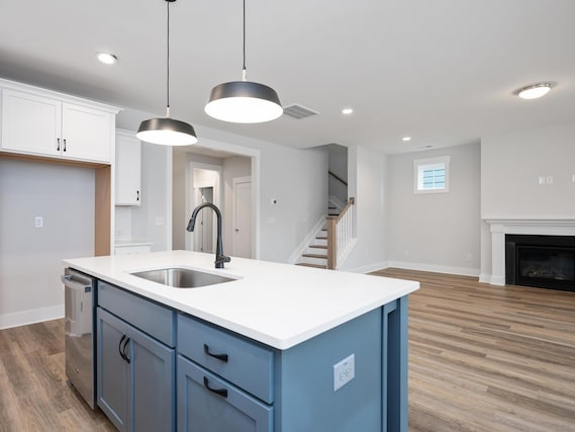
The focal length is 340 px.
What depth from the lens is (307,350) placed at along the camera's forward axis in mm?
1077

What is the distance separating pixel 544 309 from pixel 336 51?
13.9 feet

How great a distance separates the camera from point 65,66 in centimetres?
311

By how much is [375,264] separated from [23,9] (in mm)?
6910

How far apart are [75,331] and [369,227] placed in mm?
6017

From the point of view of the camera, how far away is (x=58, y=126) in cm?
324

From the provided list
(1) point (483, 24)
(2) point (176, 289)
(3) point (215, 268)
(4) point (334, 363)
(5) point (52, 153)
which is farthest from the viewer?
(5) point (52, 153)

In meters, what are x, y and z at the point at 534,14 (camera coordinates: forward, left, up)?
(2.47, -1.76, 1.44)

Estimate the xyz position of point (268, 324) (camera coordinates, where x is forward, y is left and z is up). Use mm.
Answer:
(1052, 61, -340)

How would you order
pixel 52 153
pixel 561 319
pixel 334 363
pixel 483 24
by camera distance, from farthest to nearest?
pixel 561 319, pixel 52 153, pixel 483 24, pixel 334 363

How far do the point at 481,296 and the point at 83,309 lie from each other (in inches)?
205

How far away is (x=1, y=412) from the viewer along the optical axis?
2004mm

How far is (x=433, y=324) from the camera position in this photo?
12.5ft

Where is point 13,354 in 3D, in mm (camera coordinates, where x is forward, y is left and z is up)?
(2799, 2362, -1193)

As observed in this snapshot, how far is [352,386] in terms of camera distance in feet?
4.31

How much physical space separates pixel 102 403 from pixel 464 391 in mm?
2355

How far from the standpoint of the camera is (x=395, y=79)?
3550 millimetres

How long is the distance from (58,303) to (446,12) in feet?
15.5

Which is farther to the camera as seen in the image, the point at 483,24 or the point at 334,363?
the point at 483,24

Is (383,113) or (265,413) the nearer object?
(265,413)

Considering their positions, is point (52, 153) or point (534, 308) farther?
point (534, 308)

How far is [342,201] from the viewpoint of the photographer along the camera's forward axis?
864cm

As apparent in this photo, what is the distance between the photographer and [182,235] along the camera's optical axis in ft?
23.5
